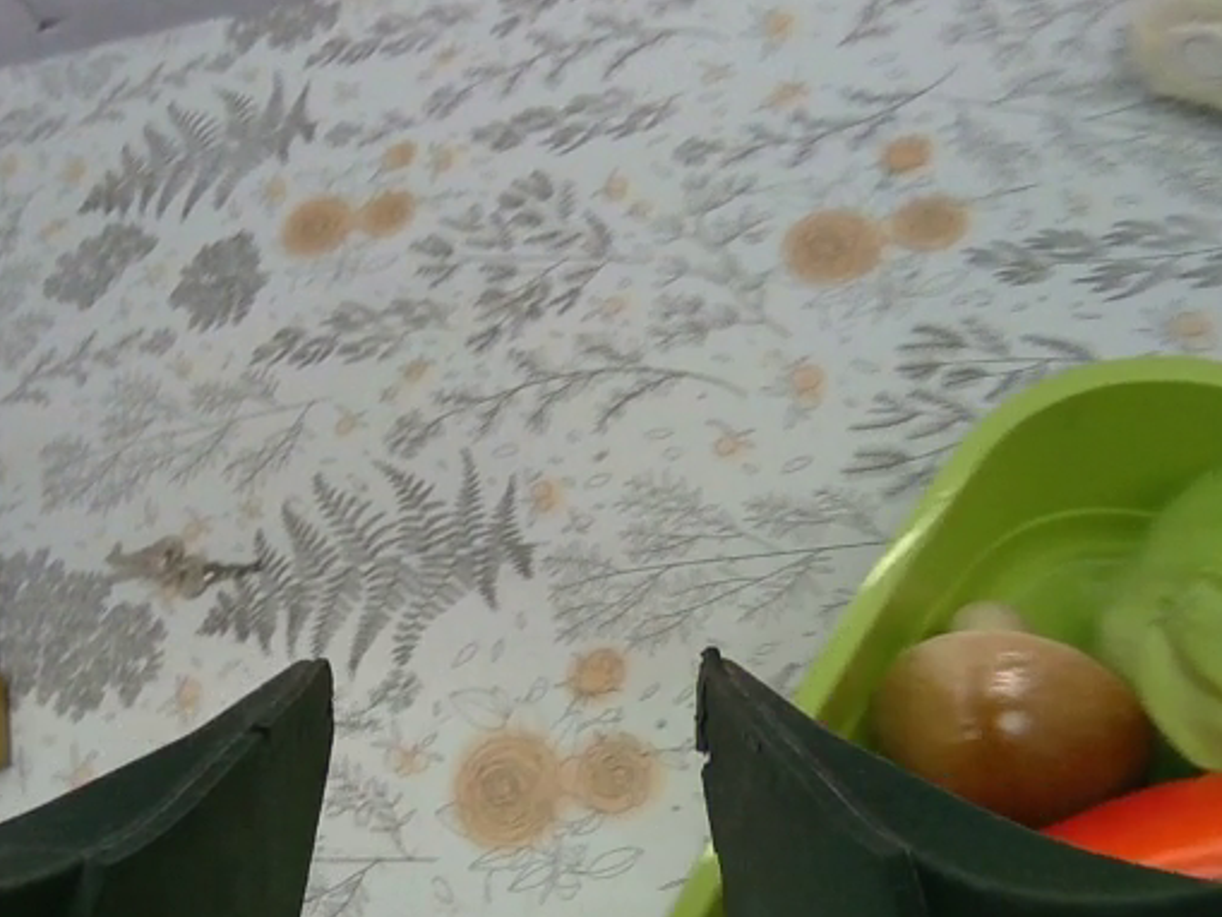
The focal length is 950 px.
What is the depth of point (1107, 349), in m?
0.35
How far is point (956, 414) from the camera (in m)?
0.36
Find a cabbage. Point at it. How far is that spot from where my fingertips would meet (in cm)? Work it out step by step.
Where the fingertips would meet: pixel (513, 679), depth ≈ 14.9 cm
Cabbage: pixel (1196, 620), depth ≈ 23.7 cm
Forward = object depth - fingertip depth = 23.7 - 14.9 = 8.8 cm
Right of the fingertips ≈ 17.3 cm
Down from the fingertips ≈ -0.3 cm
Straight-line distance = √(forward² + right² + down²) = √(8.8² + 17.3² + (-0.3)²) = 19.4 cm
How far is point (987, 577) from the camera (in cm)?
31.7
